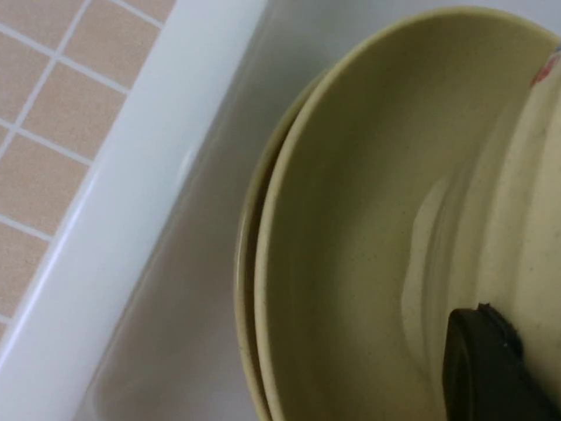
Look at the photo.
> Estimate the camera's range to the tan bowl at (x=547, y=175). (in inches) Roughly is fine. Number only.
4
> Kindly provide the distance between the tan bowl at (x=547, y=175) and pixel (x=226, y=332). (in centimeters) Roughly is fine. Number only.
20
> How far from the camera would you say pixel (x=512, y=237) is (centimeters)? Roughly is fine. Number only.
10
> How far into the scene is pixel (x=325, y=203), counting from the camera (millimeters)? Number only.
220
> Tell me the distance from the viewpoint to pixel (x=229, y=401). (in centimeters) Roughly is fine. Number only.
26
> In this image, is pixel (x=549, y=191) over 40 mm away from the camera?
Yes.
